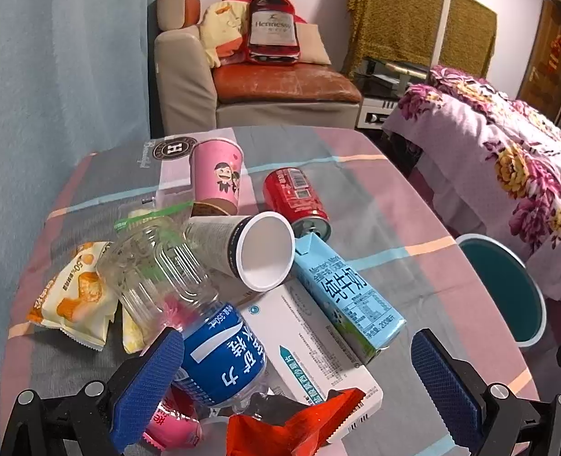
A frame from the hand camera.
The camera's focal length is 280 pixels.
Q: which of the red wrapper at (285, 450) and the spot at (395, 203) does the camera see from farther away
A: The spot at (395, 203)
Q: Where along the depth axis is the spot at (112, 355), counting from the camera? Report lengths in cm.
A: 20.4 centimetres
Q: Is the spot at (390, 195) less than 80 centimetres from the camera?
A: Yes
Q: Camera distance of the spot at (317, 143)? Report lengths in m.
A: 0.494 metres
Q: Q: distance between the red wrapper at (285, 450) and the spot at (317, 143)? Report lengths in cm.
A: 47.4 centimetres
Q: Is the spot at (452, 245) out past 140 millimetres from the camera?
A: Yes
